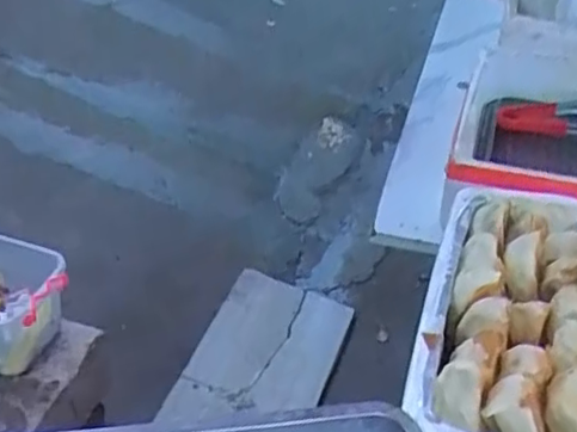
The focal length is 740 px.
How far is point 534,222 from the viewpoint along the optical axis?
876 mm

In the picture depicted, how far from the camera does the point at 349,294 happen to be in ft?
6.02

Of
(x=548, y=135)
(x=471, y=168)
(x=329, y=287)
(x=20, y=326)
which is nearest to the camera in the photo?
(x=471, y=168)

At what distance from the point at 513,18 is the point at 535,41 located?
55mm

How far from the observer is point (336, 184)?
83.88 inches

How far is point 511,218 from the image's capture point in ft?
2.86

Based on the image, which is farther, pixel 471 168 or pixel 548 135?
pixel 548 135

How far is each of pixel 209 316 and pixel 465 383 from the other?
114.0cm

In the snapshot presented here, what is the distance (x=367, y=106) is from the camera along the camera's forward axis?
248.2cm

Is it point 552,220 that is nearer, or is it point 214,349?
point 552,220

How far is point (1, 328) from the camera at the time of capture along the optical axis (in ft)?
3.96

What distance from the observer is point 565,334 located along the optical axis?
2.368 ft

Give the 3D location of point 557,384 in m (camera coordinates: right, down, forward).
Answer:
(0.245, 0.154, 0.678)

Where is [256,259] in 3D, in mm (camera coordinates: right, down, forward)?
(-82, 111, 1891)

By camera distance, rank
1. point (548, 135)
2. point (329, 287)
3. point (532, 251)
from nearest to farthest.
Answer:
point (532, 251) < point (548, 135) < point (329, 287)

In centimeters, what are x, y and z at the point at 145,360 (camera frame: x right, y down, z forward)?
(-34.8, 35.3, 179.7)

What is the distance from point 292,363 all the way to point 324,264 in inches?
12.95

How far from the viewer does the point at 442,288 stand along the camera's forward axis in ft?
2.57

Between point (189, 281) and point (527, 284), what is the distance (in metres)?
1.24

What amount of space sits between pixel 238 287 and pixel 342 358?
0.30 metres

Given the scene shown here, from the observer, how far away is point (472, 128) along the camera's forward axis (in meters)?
1.05

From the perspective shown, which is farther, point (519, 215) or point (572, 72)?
point (572, 72)

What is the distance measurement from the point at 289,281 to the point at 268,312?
12.7 cm
